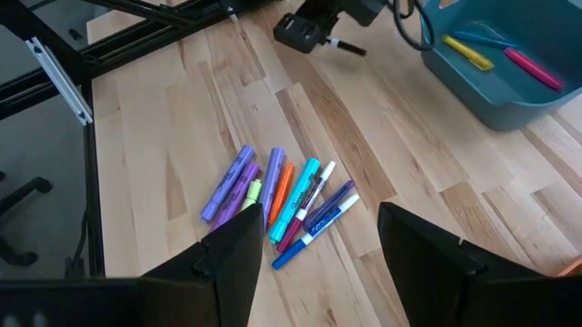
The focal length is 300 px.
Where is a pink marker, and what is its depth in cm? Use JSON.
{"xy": [514, 54], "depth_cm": 41.1}
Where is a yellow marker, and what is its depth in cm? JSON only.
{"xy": [482, 63], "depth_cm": 41.5}
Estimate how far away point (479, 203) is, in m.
0.35
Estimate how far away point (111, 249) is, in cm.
41.7
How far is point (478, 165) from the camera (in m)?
0.37
